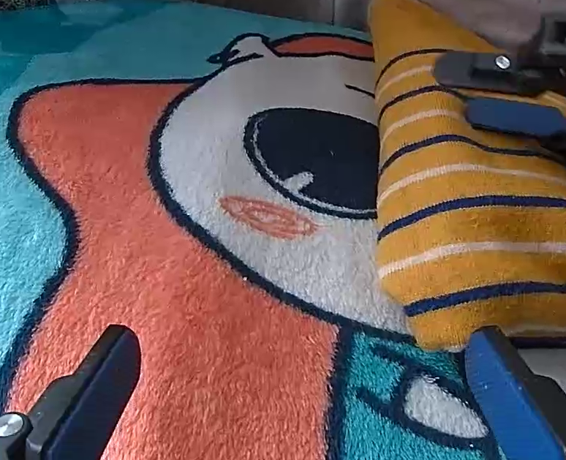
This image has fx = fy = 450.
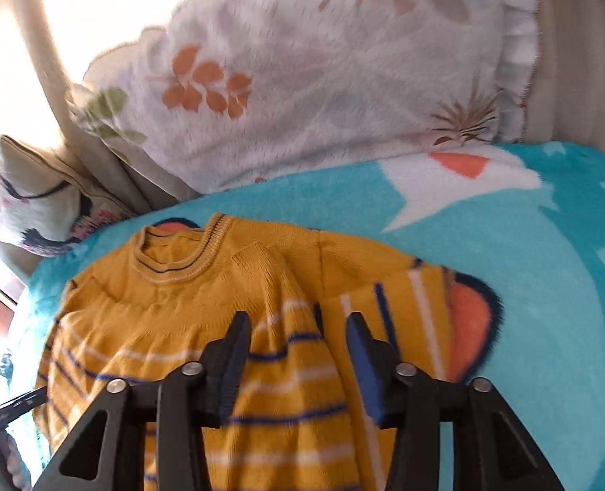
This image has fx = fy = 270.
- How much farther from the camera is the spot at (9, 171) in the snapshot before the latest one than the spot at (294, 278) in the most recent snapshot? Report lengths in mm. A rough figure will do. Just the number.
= 60
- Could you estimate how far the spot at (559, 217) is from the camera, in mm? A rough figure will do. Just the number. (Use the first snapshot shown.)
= 176
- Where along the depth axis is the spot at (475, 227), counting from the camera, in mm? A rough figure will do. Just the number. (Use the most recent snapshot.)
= 165
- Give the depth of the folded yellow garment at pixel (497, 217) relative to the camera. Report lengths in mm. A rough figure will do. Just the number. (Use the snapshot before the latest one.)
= 176
